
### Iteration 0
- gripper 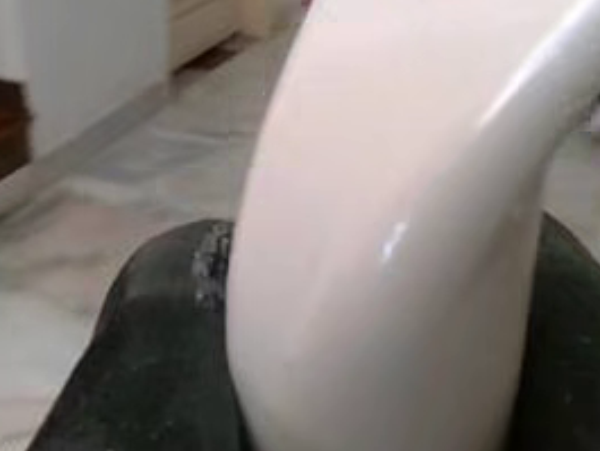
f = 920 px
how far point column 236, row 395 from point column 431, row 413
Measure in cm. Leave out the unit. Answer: 1.4

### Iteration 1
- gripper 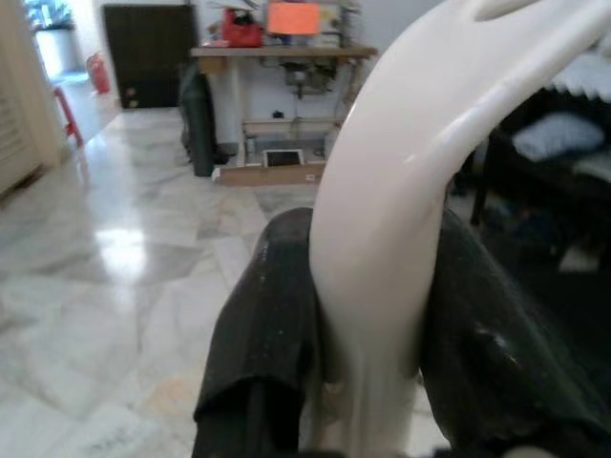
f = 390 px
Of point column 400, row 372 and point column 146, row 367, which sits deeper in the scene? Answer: point column 146, row 367
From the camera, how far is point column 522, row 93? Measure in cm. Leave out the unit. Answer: 7.0

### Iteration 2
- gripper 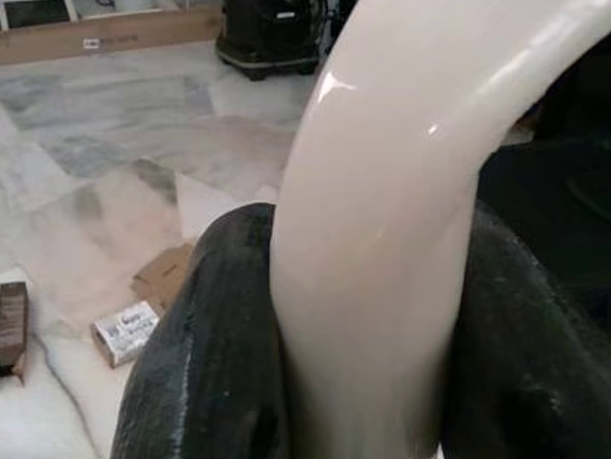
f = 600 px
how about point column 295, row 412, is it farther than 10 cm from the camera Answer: no
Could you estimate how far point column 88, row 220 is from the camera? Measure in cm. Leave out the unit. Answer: 122.1
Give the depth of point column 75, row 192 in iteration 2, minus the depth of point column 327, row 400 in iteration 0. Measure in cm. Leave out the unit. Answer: 123.4

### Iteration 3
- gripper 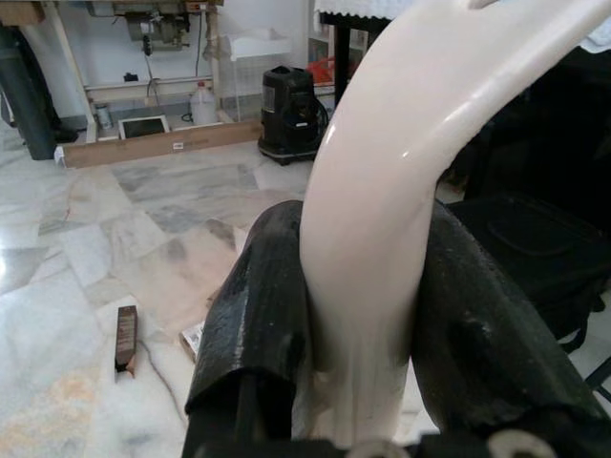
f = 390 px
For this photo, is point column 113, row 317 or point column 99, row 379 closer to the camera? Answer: point column 99, row 379
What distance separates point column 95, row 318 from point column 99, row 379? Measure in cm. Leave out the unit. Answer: 20.0
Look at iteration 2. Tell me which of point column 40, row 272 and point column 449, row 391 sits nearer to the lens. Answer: point column 449, row 391
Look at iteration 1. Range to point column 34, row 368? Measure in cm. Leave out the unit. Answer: 104.3

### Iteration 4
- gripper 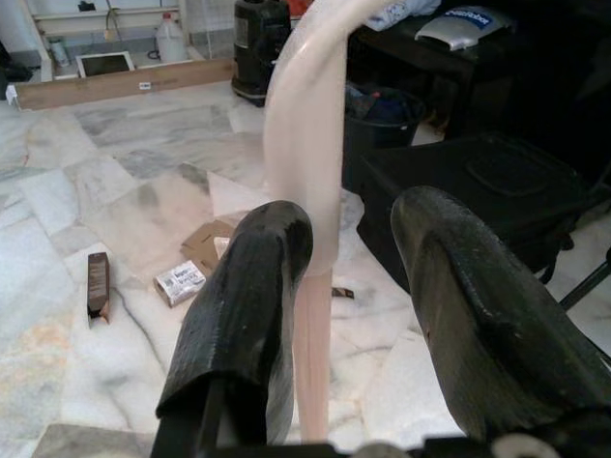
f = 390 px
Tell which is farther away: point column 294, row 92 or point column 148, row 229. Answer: point column 148, row 229
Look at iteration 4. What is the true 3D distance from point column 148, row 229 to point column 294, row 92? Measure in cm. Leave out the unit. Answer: 112.7
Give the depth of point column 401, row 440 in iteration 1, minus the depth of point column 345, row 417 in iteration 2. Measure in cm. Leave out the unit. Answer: 2.1
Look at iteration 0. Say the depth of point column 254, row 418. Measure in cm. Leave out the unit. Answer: 6.2
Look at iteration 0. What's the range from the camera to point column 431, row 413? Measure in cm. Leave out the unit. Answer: 6.0
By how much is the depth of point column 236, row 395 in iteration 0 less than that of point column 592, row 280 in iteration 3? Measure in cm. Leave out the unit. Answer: 80.6
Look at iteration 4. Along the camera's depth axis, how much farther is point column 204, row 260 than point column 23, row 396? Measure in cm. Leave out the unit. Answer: 25.4
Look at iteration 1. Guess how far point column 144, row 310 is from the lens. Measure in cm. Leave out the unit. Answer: 125.3
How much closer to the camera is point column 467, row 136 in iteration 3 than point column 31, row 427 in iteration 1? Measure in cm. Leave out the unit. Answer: 83.3
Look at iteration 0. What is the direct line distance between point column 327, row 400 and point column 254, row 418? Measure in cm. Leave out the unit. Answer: 0.6
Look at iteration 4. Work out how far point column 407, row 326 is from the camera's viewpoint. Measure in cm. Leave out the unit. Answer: 89.5
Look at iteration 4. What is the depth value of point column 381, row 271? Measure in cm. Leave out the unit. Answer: 101.9
